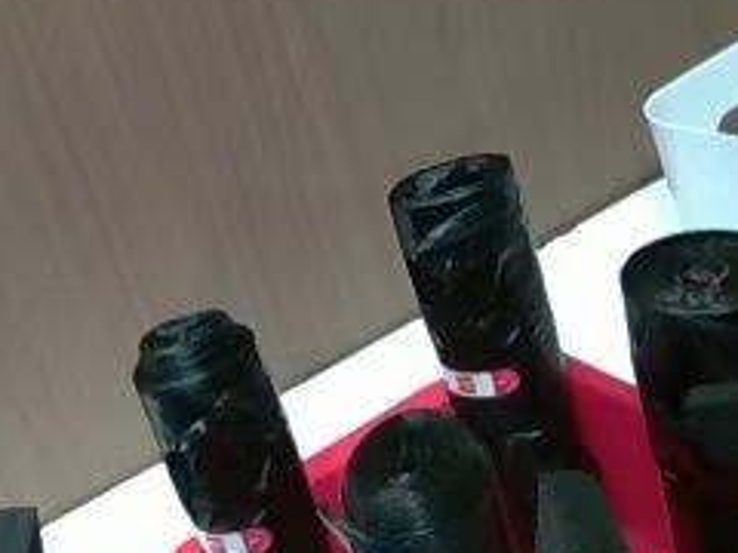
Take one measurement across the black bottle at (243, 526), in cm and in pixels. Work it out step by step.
Real size: about 4.0 cm
Edge pixels: (201, 543), (312, 499)
Apparent size = sqrt((312 - 201)^2 + (543 - 499)^2) = 119 px
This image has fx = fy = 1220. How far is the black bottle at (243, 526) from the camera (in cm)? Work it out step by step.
Depth = focal length * real size / apparent size = 1220 * 4.0 / 119 = 41.0 cm
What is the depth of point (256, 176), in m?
0.629
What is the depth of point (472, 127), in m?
0.682
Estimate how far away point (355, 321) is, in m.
0.673
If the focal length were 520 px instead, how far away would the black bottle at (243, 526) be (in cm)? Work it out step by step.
Depth = focal length * real size / apparent size = 520 * 4.0 / 119 = 17.5 cm
